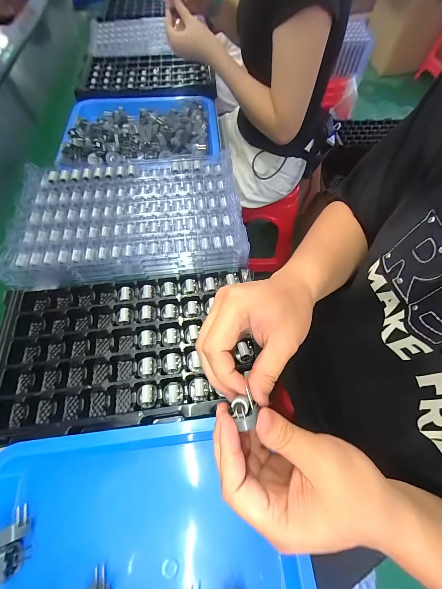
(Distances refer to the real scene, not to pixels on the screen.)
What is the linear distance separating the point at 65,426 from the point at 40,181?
1.420 feet

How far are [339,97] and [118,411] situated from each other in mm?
1608

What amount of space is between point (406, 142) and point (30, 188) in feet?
1.806

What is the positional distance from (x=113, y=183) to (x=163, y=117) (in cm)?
23.5

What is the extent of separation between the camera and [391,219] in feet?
0.852

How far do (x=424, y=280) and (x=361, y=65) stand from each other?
152.3 cm

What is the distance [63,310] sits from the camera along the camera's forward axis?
0.380 metres

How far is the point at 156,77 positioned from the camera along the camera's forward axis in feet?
2.205

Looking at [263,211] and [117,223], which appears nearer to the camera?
[117,223]

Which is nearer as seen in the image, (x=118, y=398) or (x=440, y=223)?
(x=440, y=223)

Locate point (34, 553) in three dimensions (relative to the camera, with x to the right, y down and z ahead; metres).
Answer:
(-0.192, 0.268, 0.259)

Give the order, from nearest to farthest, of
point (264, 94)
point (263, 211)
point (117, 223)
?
point (117, 223) → point (264, 94) → point (263, 211)

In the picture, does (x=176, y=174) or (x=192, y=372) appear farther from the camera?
(x=176, y=174)

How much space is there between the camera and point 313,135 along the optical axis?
2.361ft

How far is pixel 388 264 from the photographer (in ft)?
0.832

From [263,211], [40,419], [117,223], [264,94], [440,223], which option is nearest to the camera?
[440,223]

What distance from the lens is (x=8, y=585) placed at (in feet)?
0.792

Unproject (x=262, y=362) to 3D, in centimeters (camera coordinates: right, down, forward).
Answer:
(3.4, 5.6, 20.5)

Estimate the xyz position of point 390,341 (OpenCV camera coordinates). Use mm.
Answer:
(168, 47, 248)

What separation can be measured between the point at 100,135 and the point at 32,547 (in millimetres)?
630

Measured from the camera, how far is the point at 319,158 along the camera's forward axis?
80.5cm

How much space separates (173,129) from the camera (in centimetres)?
51.8

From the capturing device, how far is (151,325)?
354 mm
